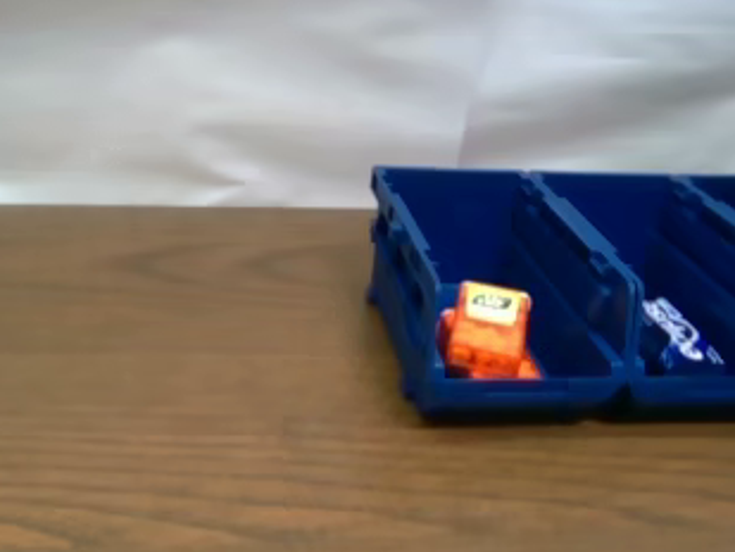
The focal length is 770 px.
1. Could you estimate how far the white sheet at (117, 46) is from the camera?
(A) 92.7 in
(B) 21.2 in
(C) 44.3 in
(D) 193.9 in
(B)
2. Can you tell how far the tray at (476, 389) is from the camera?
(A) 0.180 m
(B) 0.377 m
(B)
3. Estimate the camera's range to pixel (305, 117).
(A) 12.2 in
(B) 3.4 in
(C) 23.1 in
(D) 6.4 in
(C)
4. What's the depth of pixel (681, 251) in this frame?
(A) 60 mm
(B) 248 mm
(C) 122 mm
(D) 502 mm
(D)
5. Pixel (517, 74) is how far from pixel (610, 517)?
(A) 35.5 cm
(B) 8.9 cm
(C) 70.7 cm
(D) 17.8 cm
(A)
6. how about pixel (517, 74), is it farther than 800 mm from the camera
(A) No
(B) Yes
(A)
